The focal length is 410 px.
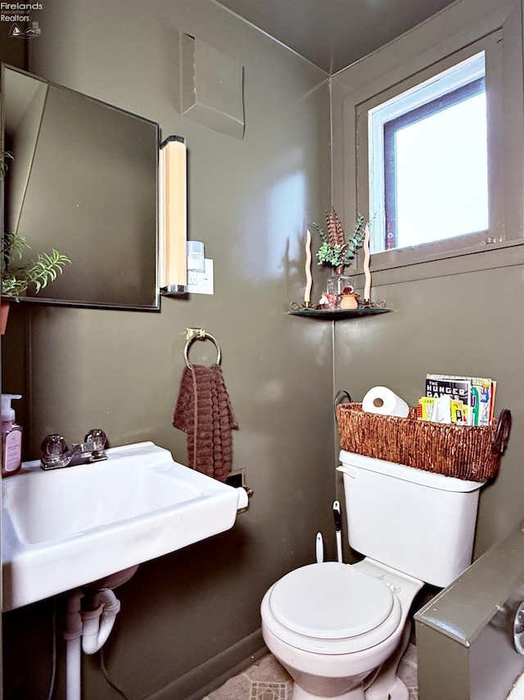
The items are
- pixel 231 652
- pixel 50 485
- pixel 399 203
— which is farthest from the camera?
pixel 399 203

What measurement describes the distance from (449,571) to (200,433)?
0.91 metres

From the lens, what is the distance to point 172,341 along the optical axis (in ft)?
4.48

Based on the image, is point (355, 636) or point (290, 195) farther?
point (290, 195)

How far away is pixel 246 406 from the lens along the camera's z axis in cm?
156

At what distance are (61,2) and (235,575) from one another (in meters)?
1.92

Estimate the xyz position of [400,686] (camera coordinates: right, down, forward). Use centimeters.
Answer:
(46, 111, 135)

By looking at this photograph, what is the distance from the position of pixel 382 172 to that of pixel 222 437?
52.1 inches

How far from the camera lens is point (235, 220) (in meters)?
1.54

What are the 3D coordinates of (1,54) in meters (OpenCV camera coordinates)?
(-0.69, -0.78, 1.08)

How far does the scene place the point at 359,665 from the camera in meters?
1.03

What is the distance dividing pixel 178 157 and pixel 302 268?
0.71m

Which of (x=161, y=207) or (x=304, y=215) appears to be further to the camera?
(x=304, y=215)

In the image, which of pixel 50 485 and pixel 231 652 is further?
pixel 231 652

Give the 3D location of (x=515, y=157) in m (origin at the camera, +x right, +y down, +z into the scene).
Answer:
(0.84, -0.63, 1.35)

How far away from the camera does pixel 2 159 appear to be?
0.77 meters

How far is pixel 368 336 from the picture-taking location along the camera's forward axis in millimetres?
1759

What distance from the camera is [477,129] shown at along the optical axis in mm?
1495

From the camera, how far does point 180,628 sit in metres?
1.35

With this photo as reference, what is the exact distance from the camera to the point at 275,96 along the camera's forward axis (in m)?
1.68

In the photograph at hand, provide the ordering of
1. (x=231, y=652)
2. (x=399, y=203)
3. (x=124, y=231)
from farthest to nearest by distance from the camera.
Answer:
1. (x=399, y=203)
2. (x=231, y=652)
3. (x=124, y=231)

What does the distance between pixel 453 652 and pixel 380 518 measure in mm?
713

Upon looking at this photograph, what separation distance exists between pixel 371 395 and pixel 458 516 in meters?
0.47
